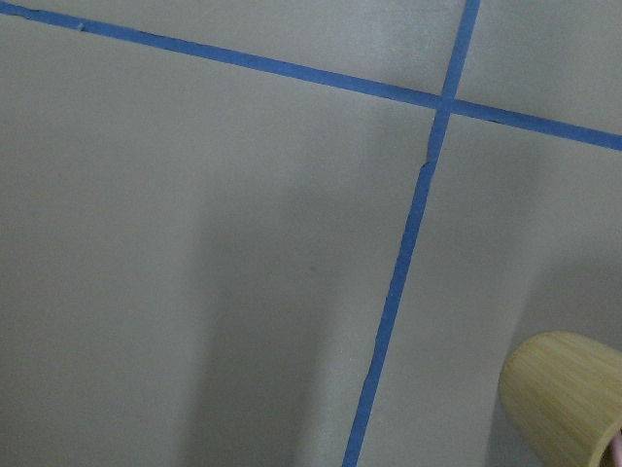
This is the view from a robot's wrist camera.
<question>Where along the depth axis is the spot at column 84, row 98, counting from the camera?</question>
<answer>Around 13.9 inches.</answer>
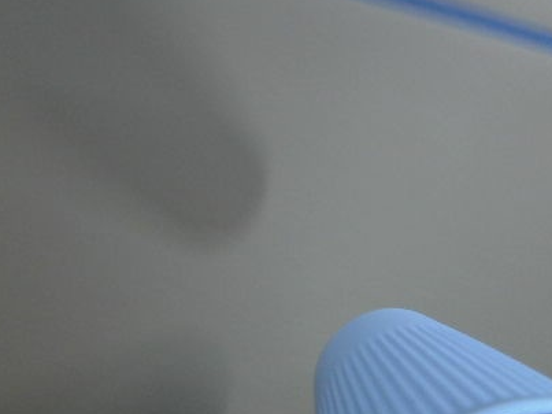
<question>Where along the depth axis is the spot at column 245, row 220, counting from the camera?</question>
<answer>Around 12.8 inches.</answer>
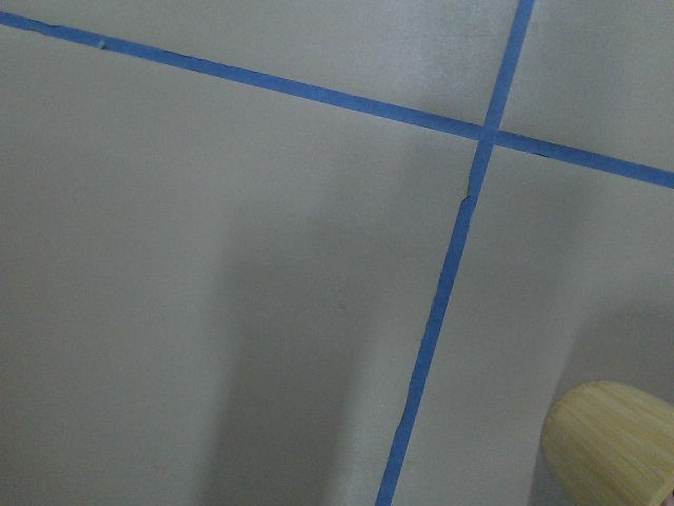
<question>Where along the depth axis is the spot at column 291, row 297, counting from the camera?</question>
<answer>Around 13.4 inches.</answer>
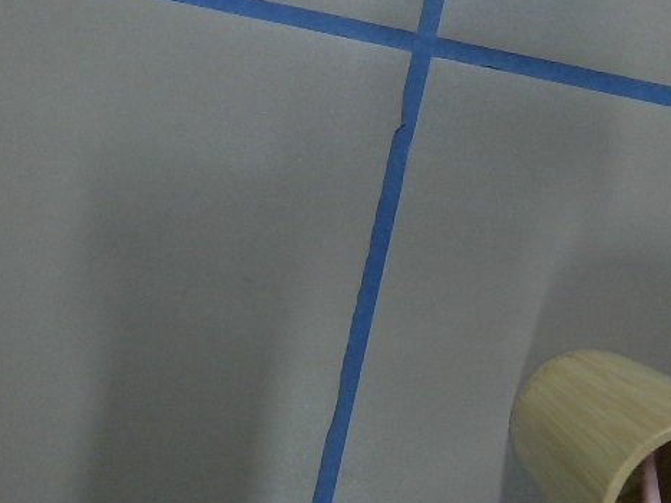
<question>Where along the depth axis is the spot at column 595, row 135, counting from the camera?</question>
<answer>Around 13.2 inches.</answer>
